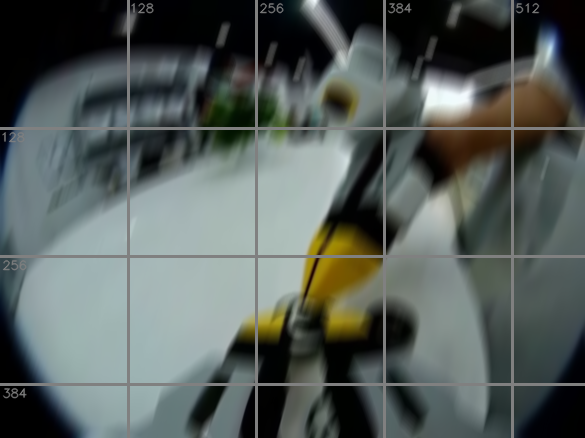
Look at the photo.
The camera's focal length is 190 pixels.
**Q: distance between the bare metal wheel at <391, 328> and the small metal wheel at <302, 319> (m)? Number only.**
0.061

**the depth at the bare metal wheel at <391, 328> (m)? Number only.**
0.103

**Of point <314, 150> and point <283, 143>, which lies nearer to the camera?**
point <314, 150>

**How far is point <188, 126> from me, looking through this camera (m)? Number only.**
2.286

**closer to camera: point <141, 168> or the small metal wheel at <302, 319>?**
small metal wheel at <302, 319>

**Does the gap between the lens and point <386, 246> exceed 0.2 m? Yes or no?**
No

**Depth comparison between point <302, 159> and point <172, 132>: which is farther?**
point <172, 132>

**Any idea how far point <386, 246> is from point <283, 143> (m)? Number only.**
1.438

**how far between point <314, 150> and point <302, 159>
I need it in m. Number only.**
0.234

